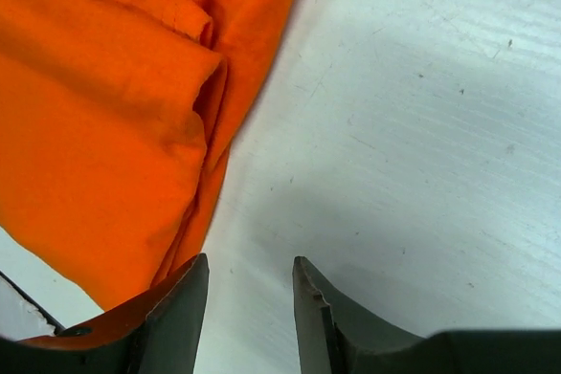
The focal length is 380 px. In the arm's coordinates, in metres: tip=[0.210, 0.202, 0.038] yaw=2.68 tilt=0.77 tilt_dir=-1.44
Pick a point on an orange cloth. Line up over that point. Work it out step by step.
Orange cloth: at (106, 99)
Spot straight below the gripper: (278, 246)
Gap right in the picture ≈ -0.071 m
Gap up in the picture ≈ 0.065 m
Picture right, in the arm's axes = (cos(yaw), sin(yaw)) = (cos(2.68), sin(2.68)) = (-0.895, 0.445)
Picture up, in the arm's axes = (-sin(yaw), cos(yaw)) = (-0.445, -0.895)
Move = gap right * picture right + gap up * picture up = -0.071 * (-0.895, 0.445) + 0.065 * (-0.445, -0.895) = (0.035, -0.090) m
Goal = tip + move = (0.210, 0.202) + (0.035, -0.090) = (0.245, 0.112) m
Distance to move = sqrt(0.035^2 + (-0.090)^2) = 0.097 m
Lined up before the move (within 0.02 m)? 0.097 >= 0.02, so no
